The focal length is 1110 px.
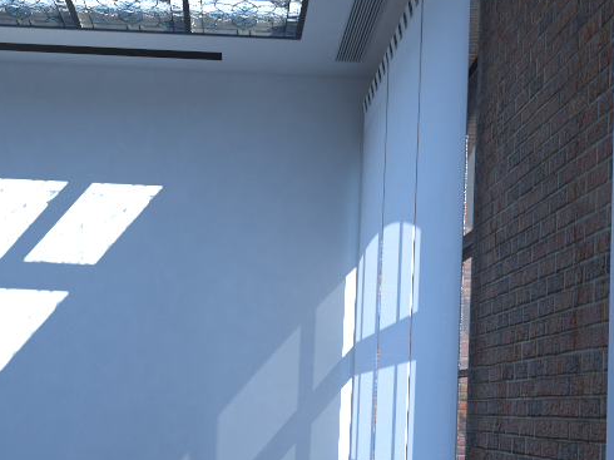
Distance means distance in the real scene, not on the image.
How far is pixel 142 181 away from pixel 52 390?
1750 millimetres

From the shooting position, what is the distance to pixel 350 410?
8399 mm

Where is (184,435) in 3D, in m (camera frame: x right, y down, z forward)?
(-0.92, 1.55, 8.27)

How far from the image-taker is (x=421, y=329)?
18.2 feet

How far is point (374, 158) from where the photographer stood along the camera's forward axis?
26.0ft

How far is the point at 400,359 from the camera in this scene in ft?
20.2

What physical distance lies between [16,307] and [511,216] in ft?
16.8

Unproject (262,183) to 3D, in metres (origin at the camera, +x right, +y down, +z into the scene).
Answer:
(-0.35, -0.35, 8.63)

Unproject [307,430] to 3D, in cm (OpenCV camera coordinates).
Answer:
(1, 152, 835)

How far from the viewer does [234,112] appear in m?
8.70

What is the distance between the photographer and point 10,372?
8.25 metres

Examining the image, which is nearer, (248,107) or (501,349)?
(501,349)

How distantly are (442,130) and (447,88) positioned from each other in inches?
7.8

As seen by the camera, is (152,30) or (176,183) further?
(176,183)

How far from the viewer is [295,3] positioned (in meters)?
7.32

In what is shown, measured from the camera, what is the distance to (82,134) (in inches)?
338

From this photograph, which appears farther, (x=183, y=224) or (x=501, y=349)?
(x=183, y=224)

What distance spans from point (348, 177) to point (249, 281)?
111cm

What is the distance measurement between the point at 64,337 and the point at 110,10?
2479 millimetres

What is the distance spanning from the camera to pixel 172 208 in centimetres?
854

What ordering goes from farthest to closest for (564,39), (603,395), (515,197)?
(515,197) → (564,39) → (603,395)

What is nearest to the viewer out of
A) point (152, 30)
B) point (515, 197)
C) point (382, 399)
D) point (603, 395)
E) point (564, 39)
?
point (603, 395)

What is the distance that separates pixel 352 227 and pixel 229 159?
108 centimetres
